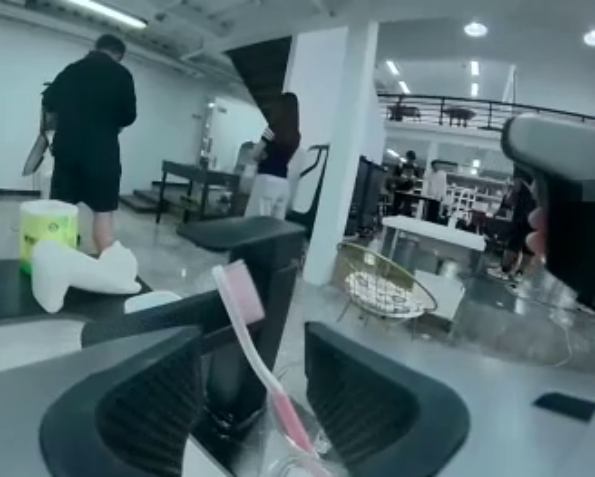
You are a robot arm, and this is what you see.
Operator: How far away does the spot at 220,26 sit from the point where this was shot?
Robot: Approximately 287.3 centimetres
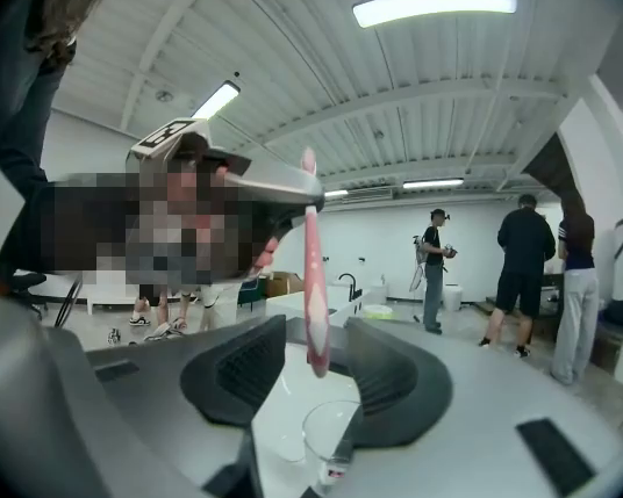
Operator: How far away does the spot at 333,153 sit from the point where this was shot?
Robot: Approximately 279.5 centimetres
